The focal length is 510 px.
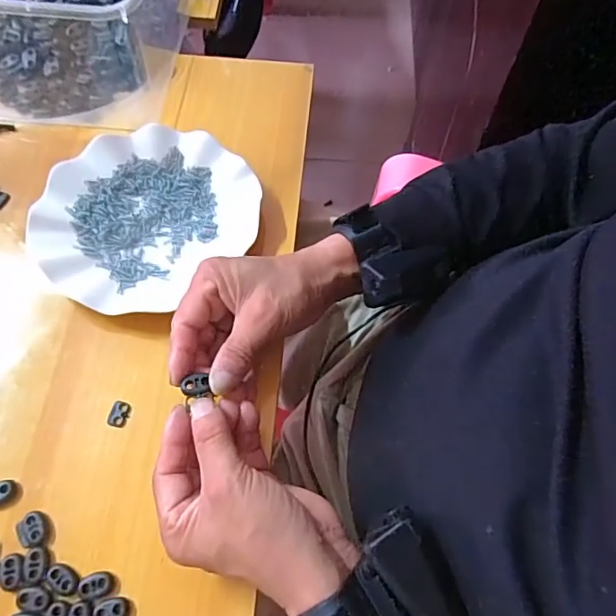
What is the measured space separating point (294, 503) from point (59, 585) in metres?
0.171

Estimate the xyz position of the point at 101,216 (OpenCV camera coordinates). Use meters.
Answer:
(-0.178, -0.079, 0.440)

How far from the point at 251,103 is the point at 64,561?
430 mm

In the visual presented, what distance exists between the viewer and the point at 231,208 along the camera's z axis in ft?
1.451

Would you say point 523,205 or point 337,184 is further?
point 337,184

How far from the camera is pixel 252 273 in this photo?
0.344 meters

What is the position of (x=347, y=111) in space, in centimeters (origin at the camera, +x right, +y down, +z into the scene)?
(9.5, -46.8, 121.3)

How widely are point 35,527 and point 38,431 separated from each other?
67mm

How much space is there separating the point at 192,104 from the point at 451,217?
292 mm

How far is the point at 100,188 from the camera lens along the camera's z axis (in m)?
0.450

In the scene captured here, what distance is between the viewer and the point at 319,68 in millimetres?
1238

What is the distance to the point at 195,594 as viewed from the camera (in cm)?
32.9

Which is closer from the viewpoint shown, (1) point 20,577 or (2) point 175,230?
(1) point 20,577

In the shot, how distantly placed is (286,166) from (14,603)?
39.4cm

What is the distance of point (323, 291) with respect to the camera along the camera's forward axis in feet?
1.184

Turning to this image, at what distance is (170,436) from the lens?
316 mm

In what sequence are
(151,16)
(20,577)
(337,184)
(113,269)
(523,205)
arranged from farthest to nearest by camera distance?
(337,184) → (151,16) → (113,269) → (523,205) → (20,577)

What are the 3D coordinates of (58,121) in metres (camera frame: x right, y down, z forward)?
(-0.238, -0.178, 0.486)

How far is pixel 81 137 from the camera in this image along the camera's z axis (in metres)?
0.490

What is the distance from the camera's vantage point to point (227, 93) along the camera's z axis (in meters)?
0.525

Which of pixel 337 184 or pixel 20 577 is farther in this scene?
pixel 337 184

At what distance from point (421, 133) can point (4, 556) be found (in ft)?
2.812

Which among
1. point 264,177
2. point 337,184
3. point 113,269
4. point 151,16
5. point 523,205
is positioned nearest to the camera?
point 523,205
